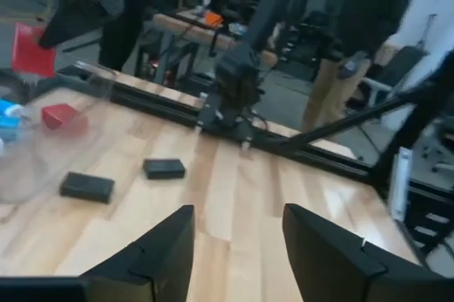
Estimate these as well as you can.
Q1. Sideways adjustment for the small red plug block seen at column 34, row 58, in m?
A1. 0.238 meters left

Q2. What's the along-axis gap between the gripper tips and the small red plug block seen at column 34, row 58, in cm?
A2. approx. 28.9 centimeters

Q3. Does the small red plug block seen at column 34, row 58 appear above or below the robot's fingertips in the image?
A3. above

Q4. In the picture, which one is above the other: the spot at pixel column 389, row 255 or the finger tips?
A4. the finger tips

